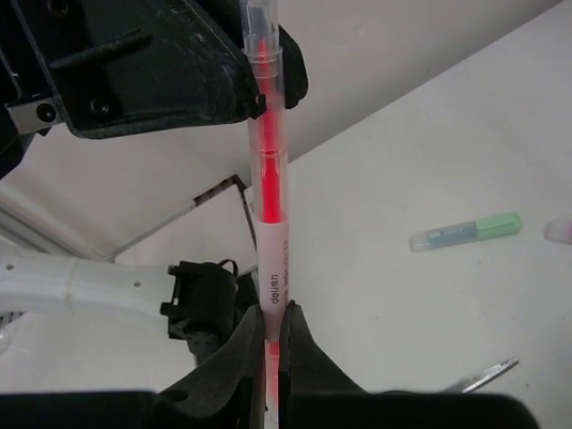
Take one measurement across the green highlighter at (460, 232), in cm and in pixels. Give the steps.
True span ≈ 12.3 cm
Endpoints: (409, 242), (521, 221)
Span in pixels = √((521 - 409)² + (242 - 221)²) = 114 px
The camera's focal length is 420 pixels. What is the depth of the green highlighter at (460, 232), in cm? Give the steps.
Depth = focal length × true span / span in pixels = 420 × 12.3 / 114 = 45.3 cm
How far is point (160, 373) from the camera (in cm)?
59.3
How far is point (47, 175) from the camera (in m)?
0.668
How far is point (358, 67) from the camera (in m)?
0.656
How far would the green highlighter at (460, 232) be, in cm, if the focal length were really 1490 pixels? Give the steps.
Depth = focal length × true span / span in pixels = 1490 × 12.3 / 114 = 160.8 cm
